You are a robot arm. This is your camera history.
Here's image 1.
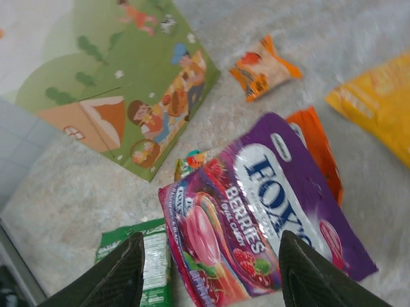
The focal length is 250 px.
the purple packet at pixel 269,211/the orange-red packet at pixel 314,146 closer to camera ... the purple packet
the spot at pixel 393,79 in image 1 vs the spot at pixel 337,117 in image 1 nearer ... the spot at pixel 393,79 in image 1
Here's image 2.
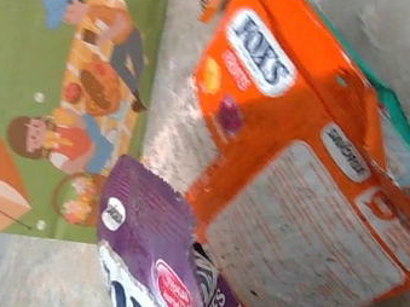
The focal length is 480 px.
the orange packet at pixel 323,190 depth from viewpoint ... 0.161 m
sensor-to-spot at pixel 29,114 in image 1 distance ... 0.627 m
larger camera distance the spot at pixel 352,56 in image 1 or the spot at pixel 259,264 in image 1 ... the spot at pixel 352,56 in image 1
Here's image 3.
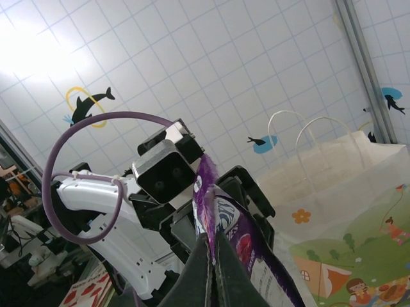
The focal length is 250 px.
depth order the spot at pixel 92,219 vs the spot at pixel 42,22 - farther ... the spot at pixel 42,22
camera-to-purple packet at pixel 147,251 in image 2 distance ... 0.124 m
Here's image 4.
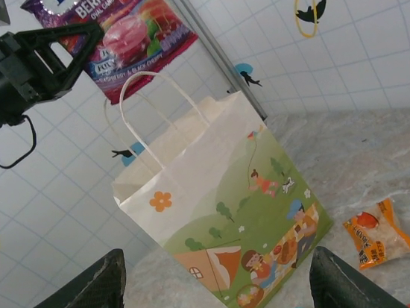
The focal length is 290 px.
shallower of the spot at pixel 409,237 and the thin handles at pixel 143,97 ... the spot at pixel 409,237
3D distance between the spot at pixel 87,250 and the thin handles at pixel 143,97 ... 0.427 m
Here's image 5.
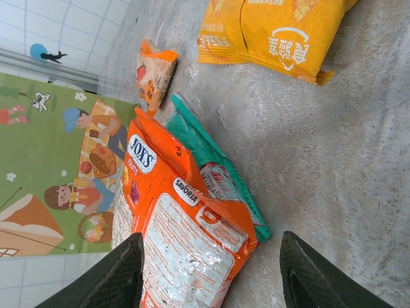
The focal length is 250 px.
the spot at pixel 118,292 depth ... 0.070 m
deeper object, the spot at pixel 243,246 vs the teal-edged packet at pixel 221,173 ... the teal-edged packet at pixel 221,173
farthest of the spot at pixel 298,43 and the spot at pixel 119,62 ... the spot at pixel 119,62
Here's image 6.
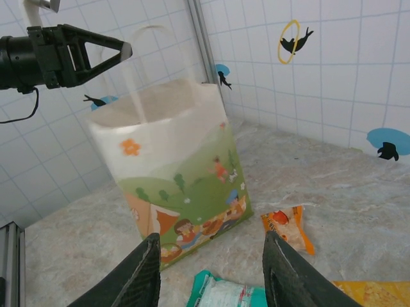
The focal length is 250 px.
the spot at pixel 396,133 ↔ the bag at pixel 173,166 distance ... 0.470 m
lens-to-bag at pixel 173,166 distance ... 0.324 m
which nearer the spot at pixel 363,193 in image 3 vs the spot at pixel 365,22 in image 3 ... the spot at pixel 363,193 in image 3
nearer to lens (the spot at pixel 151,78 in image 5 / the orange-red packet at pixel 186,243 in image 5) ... the orange-red packet at pixel 186,243 in image 5
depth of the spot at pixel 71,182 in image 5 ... 0.294 m
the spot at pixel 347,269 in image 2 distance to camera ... 0.156 m
